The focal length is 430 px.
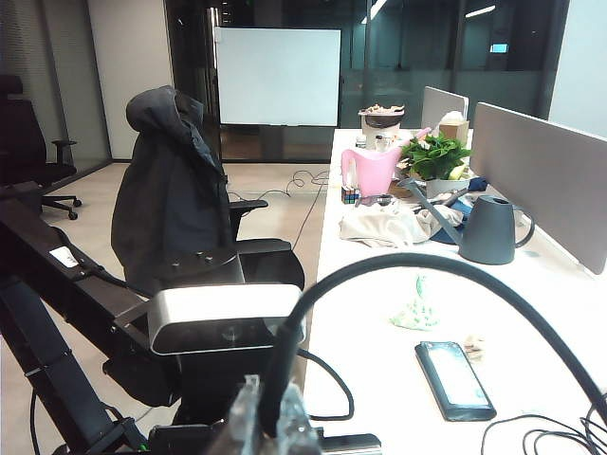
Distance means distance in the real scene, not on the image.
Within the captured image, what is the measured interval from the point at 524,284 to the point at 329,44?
297.9cm

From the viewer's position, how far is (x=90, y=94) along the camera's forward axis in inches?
193.06

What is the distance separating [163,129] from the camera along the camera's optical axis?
1.51 metres

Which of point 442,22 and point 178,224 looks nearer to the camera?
point 178,224

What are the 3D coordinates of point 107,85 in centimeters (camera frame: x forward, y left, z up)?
(500.5, 232.4, 162.1)

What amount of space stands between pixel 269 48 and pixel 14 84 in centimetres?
217.5

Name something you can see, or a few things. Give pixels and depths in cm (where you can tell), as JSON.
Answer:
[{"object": "charger cable", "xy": [427, 261]}, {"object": "grey watering can", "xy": [488, 230], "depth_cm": 117.8}, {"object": "pink jug", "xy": [372, 170], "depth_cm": 158.1}]

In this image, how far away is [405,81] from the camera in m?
4.11

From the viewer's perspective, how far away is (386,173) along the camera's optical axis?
1592 mm

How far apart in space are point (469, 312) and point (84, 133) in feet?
16.36

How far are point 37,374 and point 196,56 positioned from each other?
469.4cm

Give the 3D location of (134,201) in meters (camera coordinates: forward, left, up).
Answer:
(1.642, 0.663, 0.094)

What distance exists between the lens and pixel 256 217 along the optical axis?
356.8 centimetres

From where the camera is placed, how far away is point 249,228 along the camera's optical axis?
334.6cm

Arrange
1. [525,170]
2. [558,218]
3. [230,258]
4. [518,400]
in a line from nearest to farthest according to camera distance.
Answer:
[230,258]
[518,400]
[558,218]
[525,170]

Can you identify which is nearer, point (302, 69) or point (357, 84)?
point (302, 69)

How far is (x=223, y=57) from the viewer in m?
3.69

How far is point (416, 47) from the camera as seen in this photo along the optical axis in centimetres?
399.4
